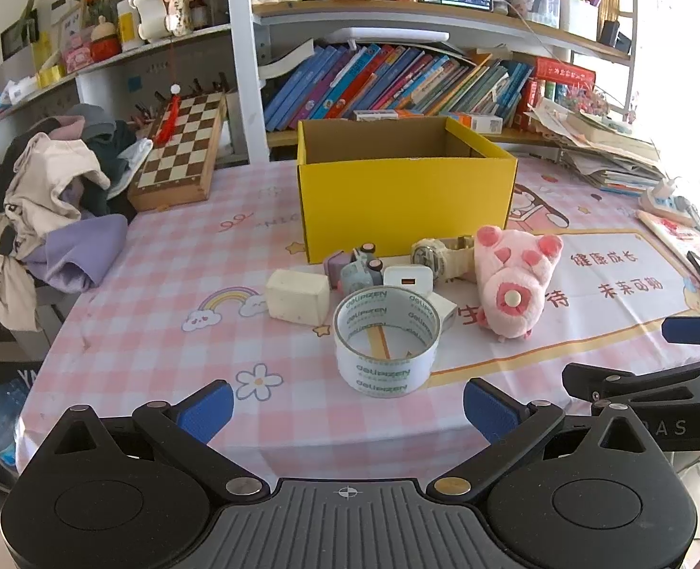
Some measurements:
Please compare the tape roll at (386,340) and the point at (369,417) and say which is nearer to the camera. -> Should be the point at (369,417).
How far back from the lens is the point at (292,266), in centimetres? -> Close to 39.7 centimetres.
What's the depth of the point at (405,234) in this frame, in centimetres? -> 38.8 centimetres.
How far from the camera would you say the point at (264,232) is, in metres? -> Somewhere near 0.462 metres.
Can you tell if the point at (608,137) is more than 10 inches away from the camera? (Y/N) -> Y
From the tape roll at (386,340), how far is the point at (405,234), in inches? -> Roughly 5.3 inches in a straight line.
